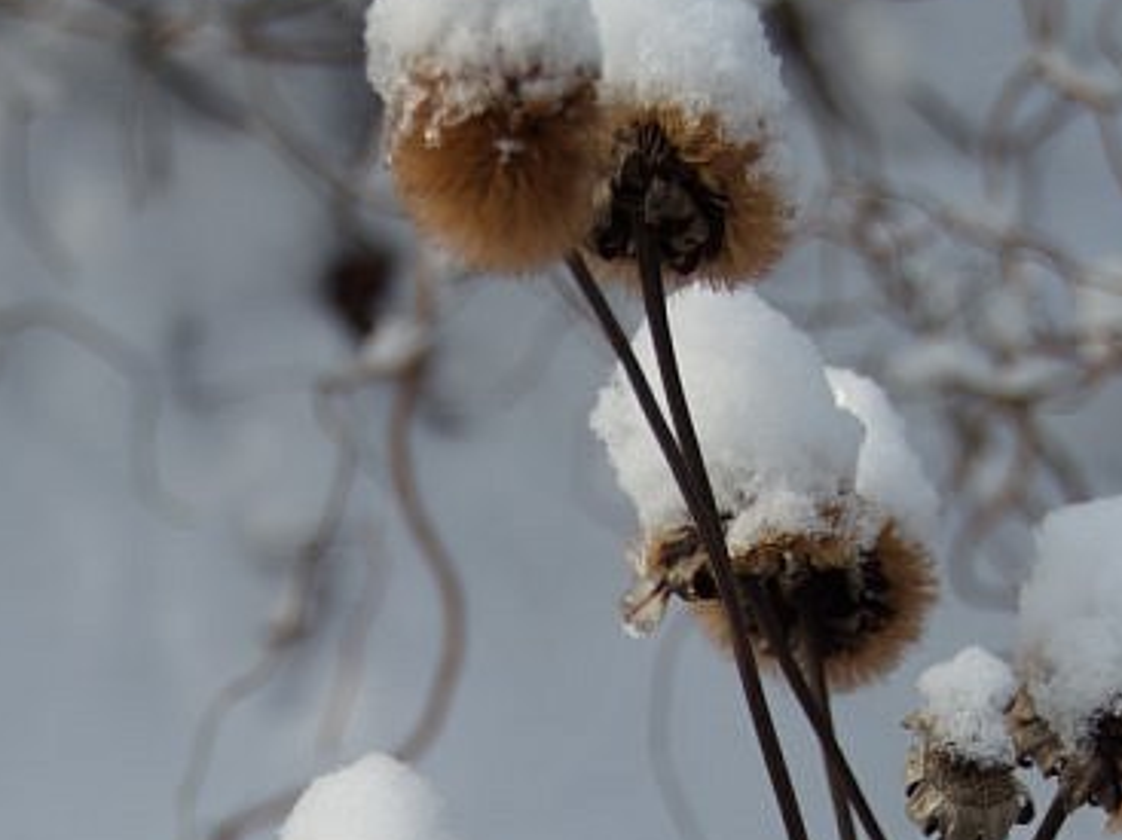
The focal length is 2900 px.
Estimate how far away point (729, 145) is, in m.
0.26
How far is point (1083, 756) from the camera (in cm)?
26.2
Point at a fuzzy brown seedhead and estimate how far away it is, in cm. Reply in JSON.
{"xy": [799, 597], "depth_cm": 28.9}
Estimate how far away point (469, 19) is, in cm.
23.4
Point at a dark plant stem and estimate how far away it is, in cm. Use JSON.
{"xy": [744, 649], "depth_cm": 24.4}
